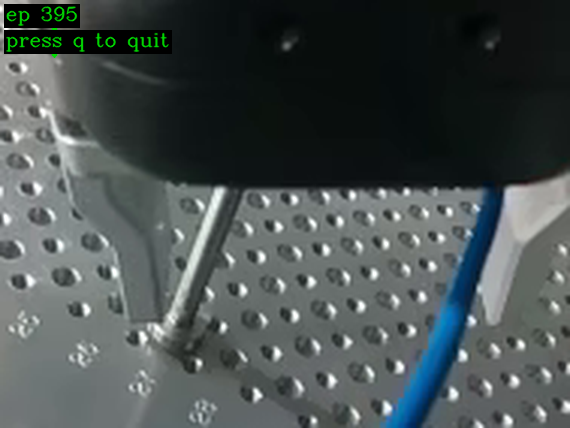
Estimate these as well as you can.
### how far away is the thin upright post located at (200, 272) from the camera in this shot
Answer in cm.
Depth: 26.8 centimeters.

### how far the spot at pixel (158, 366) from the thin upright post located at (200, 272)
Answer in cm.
My estimate is 3.3 centimeters.

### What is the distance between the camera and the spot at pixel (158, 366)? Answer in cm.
That's 27.6 centimeters.

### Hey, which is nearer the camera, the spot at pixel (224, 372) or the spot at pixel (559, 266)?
The spot at pixel (224, 372), I think.

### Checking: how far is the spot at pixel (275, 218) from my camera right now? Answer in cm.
34.6 centimeters, roughly.

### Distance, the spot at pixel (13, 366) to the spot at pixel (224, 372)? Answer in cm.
Straight line: 6.4 centimeters.

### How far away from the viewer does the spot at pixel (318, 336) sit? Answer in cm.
Maybe 30.8 centimeters.

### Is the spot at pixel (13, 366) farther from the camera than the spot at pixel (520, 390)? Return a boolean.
False

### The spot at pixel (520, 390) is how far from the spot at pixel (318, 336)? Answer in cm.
Straight line: 7.5 centimeters.

